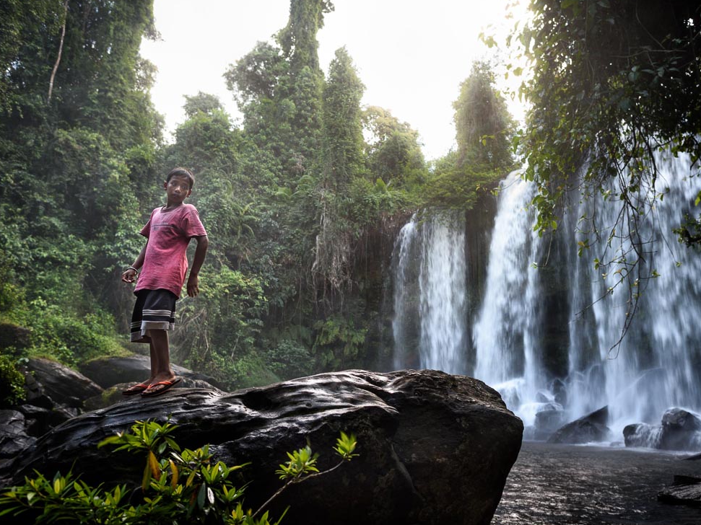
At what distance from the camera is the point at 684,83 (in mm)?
3782

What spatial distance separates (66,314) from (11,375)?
19.2 feet

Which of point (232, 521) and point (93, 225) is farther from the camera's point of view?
point (93, 225)

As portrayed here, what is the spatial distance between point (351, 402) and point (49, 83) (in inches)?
841

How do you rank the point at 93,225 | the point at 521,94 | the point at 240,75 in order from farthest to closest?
1. the point at 240,75
2. the point at 93,225
3. the point at 521,94

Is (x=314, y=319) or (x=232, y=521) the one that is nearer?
(x=232, y=521)

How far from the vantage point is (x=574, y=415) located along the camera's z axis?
1306 cm

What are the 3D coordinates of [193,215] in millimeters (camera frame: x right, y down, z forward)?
(-1316, -398, 3844)

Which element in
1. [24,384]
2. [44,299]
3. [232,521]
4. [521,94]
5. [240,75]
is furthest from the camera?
[240,75]

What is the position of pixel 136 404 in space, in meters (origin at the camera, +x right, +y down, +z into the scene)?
(-1.37, 0.92, 2.95)

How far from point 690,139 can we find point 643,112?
20.4 inches

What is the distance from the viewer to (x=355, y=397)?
2.92m

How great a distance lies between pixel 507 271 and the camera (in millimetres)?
15402

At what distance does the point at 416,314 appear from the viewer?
17163 mm

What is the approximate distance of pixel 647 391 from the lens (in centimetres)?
1248

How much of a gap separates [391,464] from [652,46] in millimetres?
4043

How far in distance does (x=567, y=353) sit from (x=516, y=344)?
1682mm

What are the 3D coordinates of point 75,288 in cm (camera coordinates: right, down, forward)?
(-930, 87, 1558)

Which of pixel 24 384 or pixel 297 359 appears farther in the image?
pixel 297 359

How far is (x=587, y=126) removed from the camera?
3.90 meters

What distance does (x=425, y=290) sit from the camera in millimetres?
17077

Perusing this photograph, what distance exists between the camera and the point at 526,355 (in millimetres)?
14797

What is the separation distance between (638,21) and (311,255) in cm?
1484
